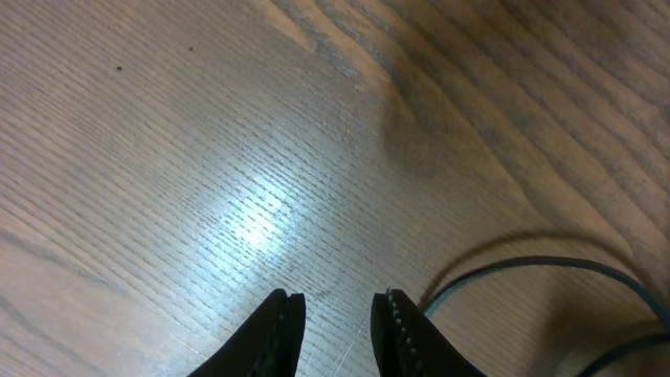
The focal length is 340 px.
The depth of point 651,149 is sixteen centimetres.
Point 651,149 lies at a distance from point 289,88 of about eighteen centimetres.
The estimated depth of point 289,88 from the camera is seventeen centimetres.
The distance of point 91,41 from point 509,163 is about twenty-two centimetres.
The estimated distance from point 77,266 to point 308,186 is fifteen centimetres.
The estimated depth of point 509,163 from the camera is seventeen centimetres.
